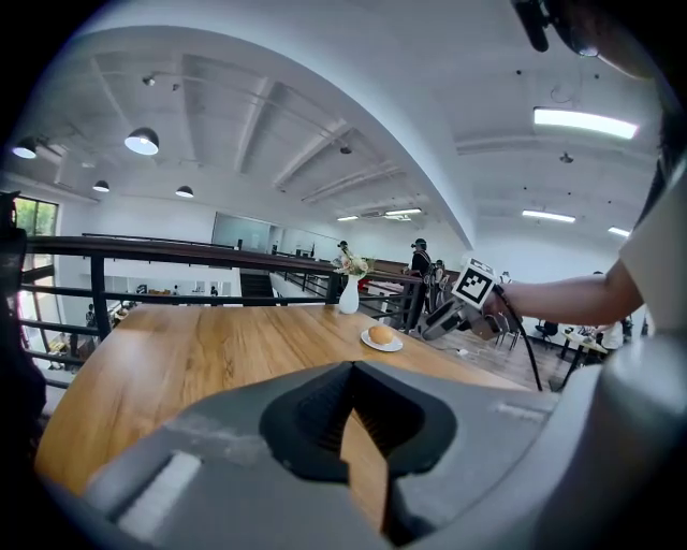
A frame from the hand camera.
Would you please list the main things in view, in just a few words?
Wooden table, bun on white plate, white vase with flowers, railing, grippers, people, ceiling lights
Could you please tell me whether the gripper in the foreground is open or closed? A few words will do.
Partly open
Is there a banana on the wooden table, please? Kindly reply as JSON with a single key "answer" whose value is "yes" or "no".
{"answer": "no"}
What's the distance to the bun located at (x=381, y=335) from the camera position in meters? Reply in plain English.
Roughly 0.51 meters from the viewpoint.
